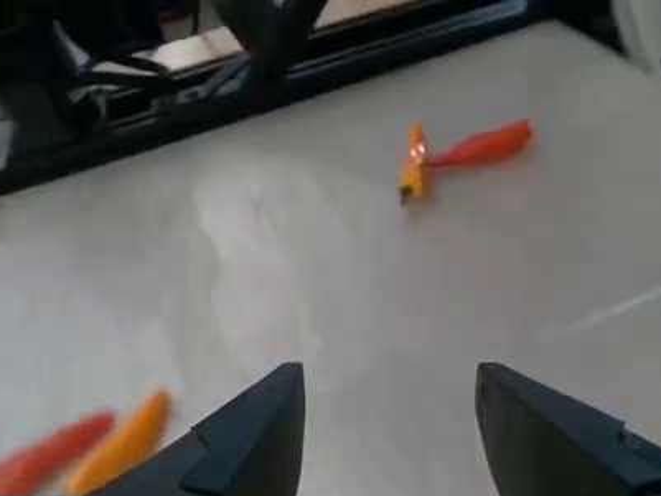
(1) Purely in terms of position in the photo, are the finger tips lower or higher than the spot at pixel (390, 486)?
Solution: higher
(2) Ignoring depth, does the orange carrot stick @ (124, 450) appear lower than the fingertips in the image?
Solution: yes
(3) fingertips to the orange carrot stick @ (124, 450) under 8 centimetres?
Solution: no
